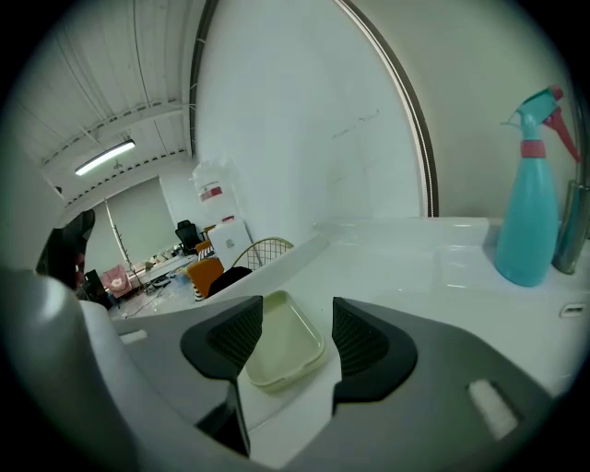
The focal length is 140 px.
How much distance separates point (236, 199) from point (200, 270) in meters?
0.944

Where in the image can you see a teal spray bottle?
(534, 199)

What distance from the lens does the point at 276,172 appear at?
48.7 centimetres

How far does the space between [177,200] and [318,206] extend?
3.841 m

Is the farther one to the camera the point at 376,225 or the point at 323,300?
the point at 376,225

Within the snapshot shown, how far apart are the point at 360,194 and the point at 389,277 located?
0.182m

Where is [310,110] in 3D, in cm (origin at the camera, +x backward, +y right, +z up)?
(-27.6, 3.3, 30.2)

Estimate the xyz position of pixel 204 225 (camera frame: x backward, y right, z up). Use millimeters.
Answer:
(-3214, -2390, 192)

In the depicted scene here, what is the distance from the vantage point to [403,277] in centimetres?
15.6

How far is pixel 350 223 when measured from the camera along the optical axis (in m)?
0.307

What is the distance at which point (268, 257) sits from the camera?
28.31 inches

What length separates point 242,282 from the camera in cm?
24.7

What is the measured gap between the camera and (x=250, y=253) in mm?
787

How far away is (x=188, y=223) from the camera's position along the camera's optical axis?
300.4cm

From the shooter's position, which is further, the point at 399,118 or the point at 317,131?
the point at 317,131

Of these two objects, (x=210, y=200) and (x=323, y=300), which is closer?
(x=323, y=300)

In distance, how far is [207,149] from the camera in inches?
53.22

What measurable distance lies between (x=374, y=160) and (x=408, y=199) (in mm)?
96
